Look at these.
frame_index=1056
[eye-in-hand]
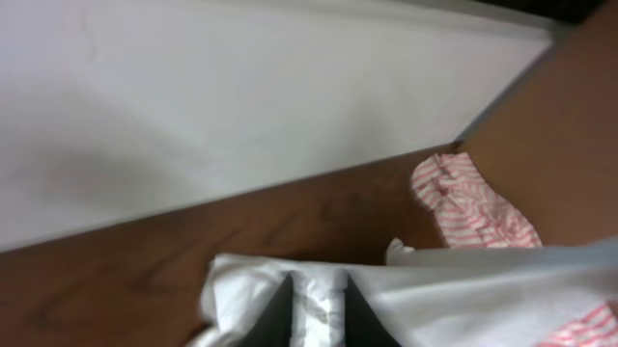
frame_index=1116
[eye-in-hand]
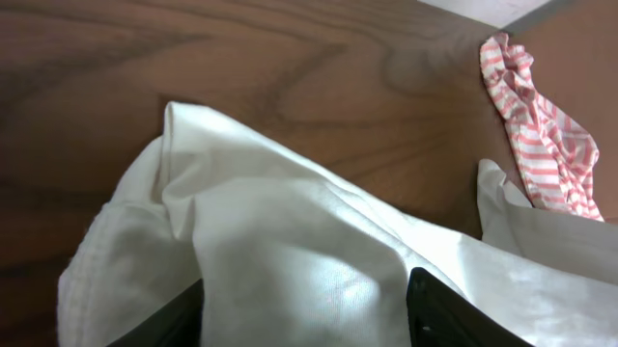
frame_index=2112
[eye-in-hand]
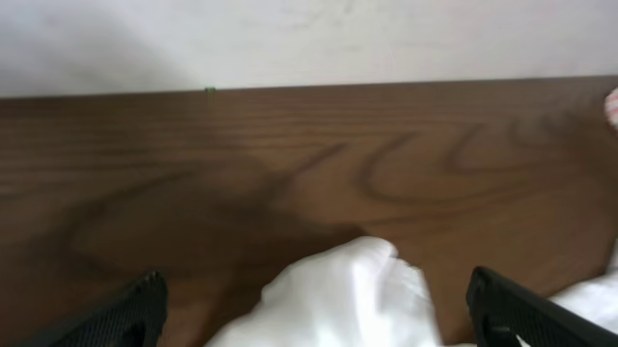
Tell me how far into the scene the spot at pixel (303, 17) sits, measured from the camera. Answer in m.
It's 0.216 m away.
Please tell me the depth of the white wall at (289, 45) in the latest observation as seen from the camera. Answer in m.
The camera is 0.235 m from the white wall at (289, 45) in the latest observation.
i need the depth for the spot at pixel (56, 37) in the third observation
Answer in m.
That's 0.167 m.
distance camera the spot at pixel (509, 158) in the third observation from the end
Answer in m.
That's 0.831 m.
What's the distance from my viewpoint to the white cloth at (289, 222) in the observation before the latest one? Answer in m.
It's about 0.097 m away.
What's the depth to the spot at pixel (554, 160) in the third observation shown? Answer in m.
The camera is 0.386 m from the spot at pixel (554, 160) in the third observation shown.
